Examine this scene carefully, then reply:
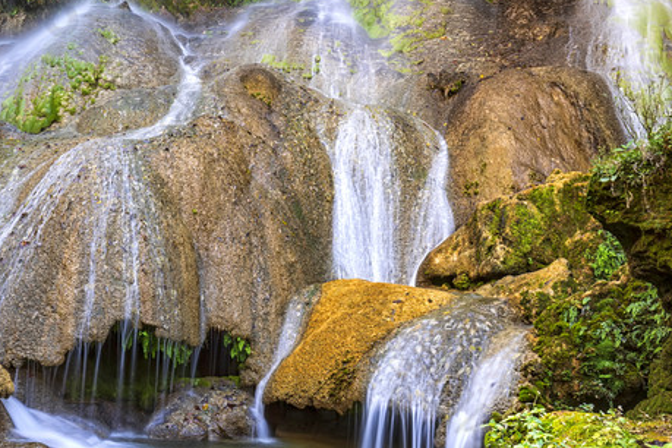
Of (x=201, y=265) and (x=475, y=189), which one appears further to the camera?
(x=475, y=189)

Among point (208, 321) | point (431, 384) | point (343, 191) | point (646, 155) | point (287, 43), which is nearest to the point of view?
point (646, 155)

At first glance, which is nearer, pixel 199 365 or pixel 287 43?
pixel 199 365

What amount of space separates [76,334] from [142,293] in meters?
1.02

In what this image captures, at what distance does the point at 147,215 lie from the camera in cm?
1016

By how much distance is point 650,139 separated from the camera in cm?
567

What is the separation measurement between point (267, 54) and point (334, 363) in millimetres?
11358

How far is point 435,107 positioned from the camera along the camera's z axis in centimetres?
1565

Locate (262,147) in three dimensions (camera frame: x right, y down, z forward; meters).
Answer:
(-1.30, -1.36, 12.36)

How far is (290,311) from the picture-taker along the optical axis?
1082cm

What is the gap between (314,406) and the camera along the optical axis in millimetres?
9198

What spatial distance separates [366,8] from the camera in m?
20.4

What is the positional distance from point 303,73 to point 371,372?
1058 centimetres

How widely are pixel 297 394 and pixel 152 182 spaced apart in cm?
389

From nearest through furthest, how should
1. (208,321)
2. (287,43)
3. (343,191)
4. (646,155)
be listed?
1. (646,155)
2. (208,321)
3. (343,191)
4. (287,43)

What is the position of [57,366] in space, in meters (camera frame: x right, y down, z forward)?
(-3.74, 1.93, 9.20)

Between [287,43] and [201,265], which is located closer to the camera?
[201,265]

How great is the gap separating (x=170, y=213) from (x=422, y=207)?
491 centimetres

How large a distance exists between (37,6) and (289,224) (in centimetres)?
1388

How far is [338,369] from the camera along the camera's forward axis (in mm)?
9255

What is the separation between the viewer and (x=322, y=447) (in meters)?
9.06

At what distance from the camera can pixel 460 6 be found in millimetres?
19593

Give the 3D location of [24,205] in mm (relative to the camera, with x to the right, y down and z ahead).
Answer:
(-4657, -272, 10140)
